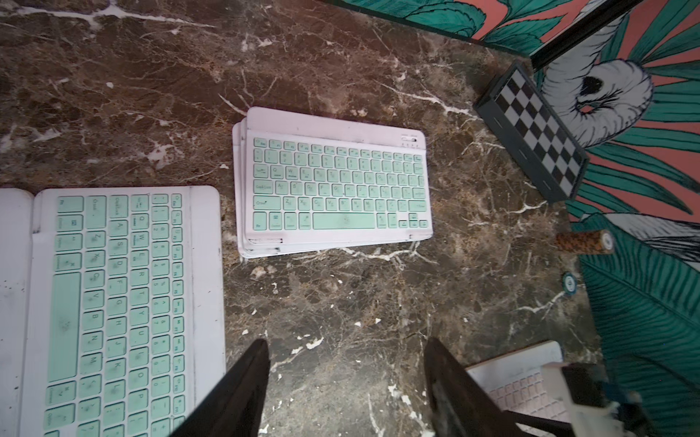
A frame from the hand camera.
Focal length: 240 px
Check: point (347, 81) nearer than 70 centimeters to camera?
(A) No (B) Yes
B
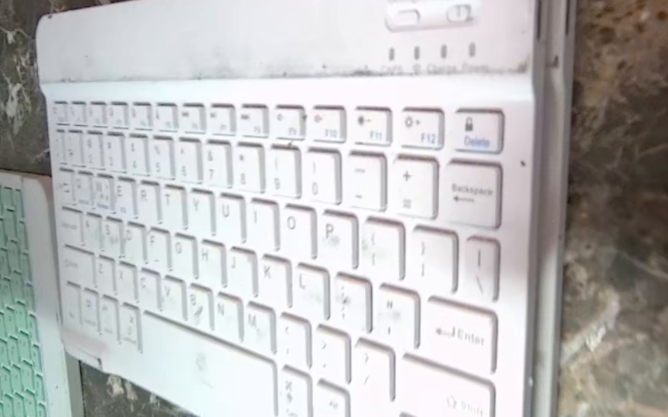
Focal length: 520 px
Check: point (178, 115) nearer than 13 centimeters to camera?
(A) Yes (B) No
B
